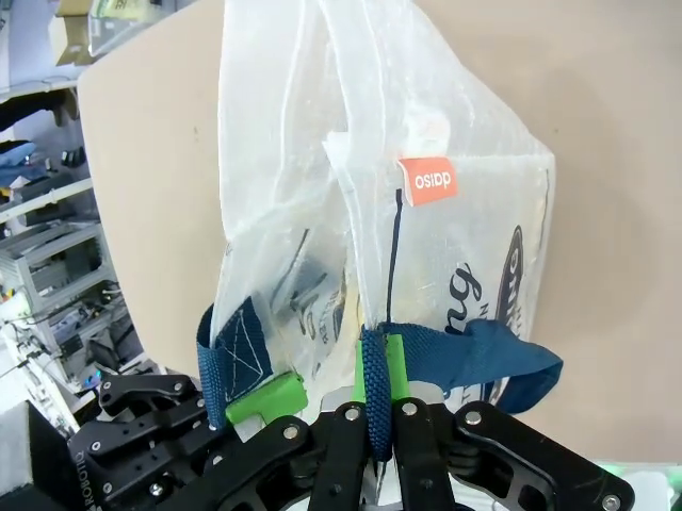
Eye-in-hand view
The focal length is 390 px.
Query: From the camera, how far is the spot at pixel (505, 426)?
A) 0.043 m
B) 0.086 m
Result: B
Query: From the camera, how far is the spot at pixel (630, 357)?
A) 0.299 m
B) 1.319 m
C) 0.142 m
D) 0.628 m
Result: A
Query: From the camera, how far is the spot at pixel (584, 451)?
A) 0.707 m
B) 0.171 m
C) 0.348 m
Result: C
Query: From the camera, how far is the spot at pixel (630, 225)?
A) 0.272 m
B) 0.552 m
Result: A
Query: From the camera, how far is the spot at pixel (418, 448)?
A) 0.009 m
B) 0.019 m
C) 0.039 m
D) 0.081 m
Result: D
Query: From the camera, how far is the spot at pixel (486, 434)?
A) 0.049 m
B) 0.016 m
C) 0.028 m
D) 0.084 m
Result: D
